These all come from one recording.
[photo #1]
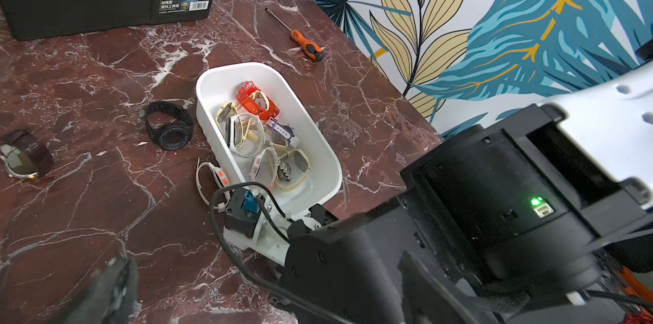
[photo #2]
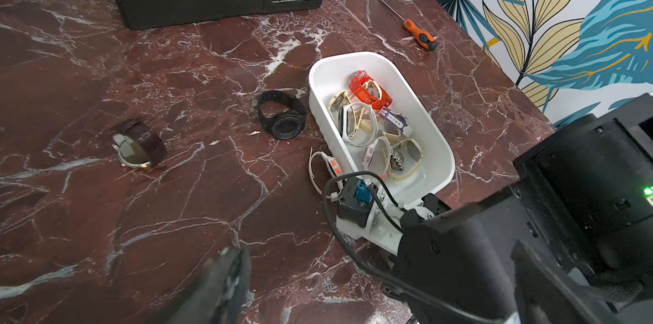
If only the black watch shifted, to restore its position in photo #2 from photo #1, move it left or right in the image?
right
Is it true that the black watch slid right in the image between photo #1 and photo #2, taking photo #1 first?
yes
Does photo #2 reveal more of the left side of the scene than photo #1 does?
yes
